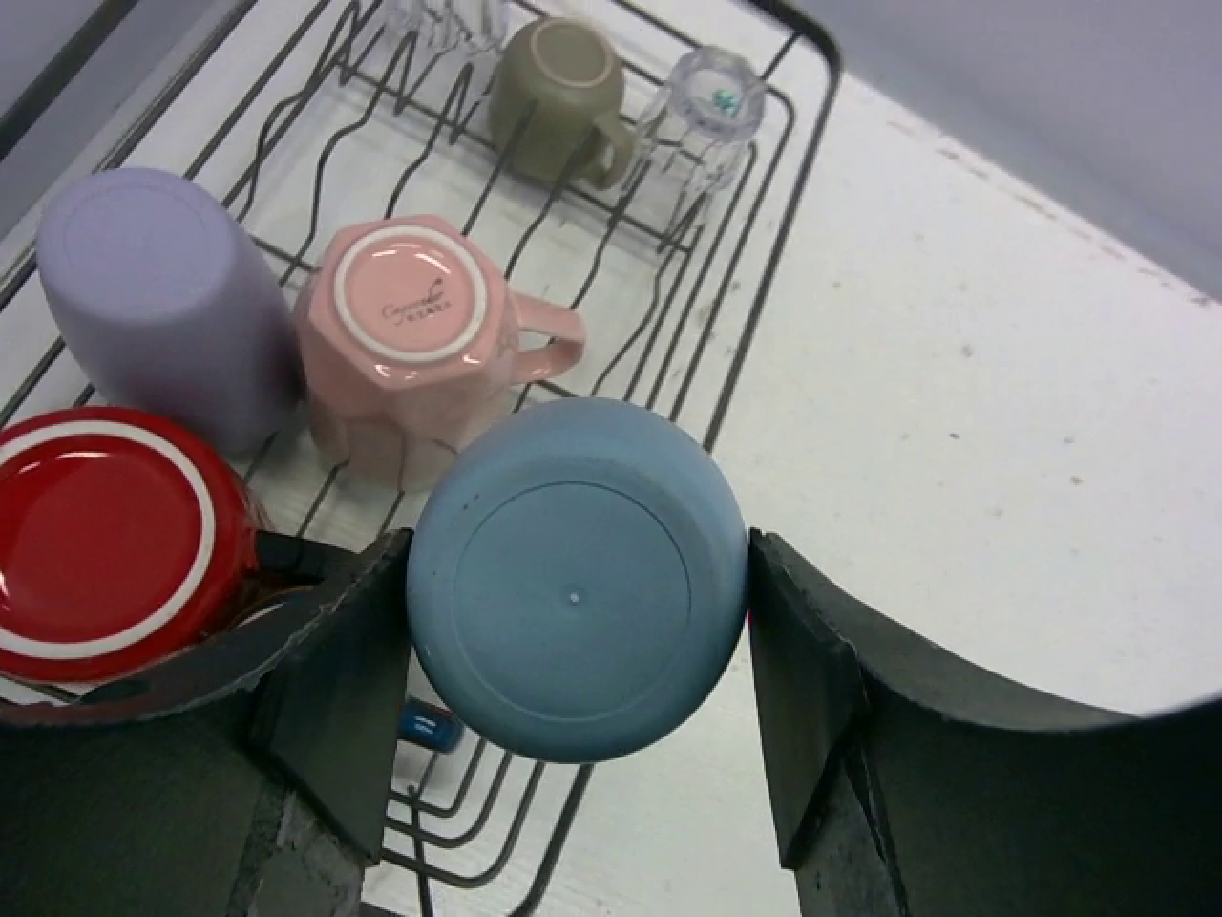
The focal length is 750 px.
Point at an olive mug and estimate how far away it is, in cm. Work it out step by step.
Location: (554, 86)
Edges: (489, 103), (621, 103)
Apparent span = 621 - 489 = 132 px
Real span ≈ 6.6 cm
Distance from the camera = focal length × real span / apparent span = 750 × 6.6 / 132 = 37.5 cm
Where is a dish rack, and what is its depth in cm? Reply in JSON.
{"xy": [774, 249], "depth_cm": 45.0}
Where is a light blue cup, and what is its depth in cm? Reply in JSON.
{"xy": [573, 554], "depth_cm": 11.9}
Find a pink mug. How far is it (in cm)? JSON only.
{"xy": [413, 325], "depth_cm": 23.1}
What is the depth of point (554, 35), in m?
0.347
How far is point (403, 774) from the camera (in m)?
0.318
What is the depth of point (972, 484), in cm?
44.8
